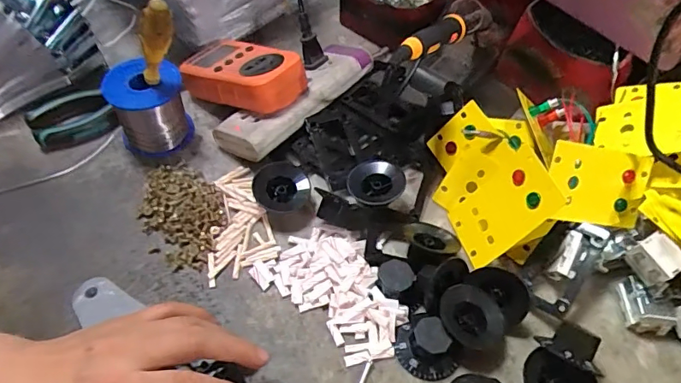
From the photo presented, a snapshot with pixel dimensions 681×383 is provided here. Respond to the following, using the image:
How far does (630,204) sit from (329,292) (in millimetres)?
250

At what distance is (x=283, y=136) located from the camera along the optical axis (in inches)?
17.33

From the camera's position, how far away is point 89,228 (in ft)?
1.328

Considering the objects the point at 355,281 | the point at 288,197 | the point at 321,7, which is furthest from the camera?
the point at 321,7

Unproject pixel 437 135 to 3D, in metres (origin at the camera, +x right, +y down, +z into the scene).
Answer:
(0.090, -0.052, 0.451)

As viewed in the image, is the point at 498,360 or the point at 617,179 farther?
the point at 617,179

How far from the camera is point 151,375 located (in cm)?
27.9

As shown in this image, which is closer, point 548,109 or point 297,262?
point 297,262

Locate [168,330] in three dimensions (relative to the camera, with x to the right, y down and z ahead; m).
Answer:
(-0.106, 0.086, 0.302)

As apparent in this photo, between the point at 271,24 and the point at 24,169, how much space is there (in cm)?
29.3

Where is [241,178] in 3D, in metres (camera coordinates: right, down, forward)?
(-0.088, -0.012, 0.437)

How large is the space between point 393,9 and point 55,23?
13.02 inches

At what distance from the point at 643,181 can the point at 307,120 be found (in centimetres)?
28.5

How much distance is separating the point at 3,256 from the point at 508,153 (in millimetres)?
409

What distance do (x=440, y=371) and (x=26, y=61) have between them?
44.4 cm

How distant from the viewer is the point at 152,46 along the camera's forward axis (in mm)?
377

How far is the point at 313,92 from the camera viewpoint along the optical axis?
45.3cm

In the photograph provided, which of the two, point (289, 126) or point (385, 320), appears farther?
point (289, 126)

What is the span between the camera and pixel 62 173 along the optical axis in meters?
0.433

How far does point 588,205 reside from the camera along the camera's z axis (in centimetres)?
37.8

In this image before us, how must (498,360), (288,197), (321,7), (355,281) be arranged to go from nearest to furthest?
(498,360) → (355,281) → (288,197) → (321,7)

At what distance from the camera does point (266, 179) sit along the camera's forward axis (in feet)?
1.364

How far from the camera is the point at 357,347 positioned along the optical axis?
0.354 meters
